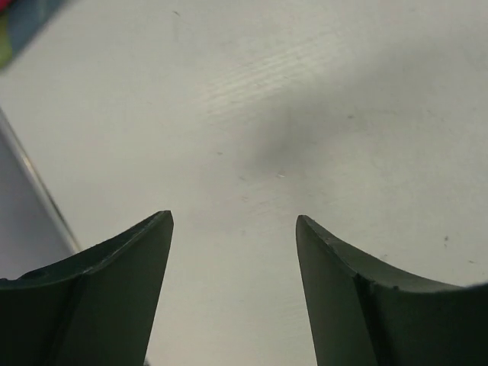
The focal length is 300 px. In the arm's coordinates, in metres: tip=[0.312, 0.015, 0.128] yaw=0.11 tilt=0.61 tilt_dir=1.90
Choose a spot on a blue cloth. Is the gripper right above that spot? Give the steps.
Blue cloth: pixel (30, 19)
Going straight down, the gripper lands at: (258, 169)
Error right in the picture ~ -0.190 m
Error up in the picture ~ 0.121 m
Picture right, in the arm's axes = (cos(yaw), sin(yaw)) = (cos(0.11), sin(0.11)) = (0.994, 0.110)
Picture up, in the arm's axes = (-sin(yaw), cos(yaw)) = (-0.110, 0.994)
Move = error right * picture right + error up * picture up = -0.190 * (0.994, 0.110) + 0.121 * (-0.110, 0.994) = (-0.202, 0.099) m
New position = tip + move = (0.312, 0.015) + (-0.202, 0.099) = (0.110, 0.114) m
Distance to move = sqrt((-0.202)**2 + 0.099**2) = 0.225 m
Lined up (within 0.02 m)? 0.225 >= 0.02, so no
